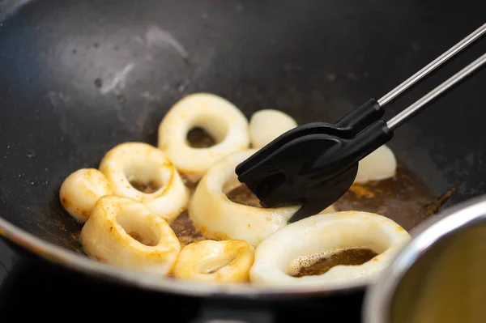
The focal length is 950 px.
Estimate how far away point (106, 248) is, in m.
0.44
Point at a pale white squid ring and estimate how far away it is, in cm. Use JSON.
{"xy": [324, 242], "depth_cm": 44.5}
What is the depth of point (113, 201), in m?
0.45
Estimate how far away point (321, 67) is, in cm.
55.4
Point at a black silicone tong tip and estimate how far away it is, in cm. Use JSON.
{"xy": [312, 169], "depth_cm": 44.3}
